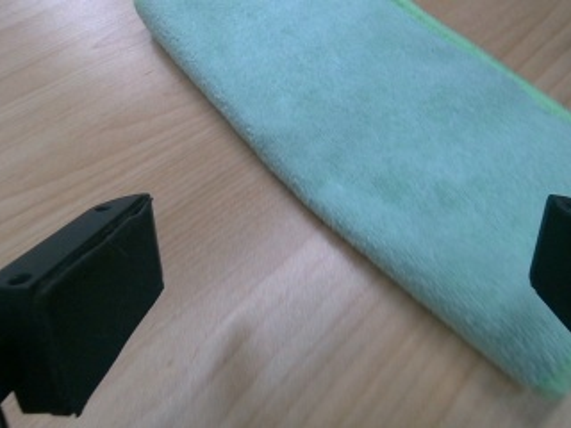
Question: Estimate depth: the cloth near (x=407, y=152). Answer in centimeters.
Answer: 16.3 centimeters

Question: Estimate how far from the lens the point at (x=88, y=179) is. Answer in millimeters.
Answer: 175 millimeters

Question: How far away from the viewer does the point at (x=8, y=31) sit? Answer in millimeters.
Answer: 225 millimeters

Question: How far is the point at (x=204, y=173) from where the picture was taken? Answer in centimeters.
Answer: 17.2 centimeters

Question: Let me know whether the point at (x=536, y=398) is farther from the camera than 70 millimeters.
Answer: yes

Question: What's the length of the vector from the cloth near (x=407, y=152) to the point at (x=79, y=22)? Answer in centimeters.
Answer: 19.5 centimeters

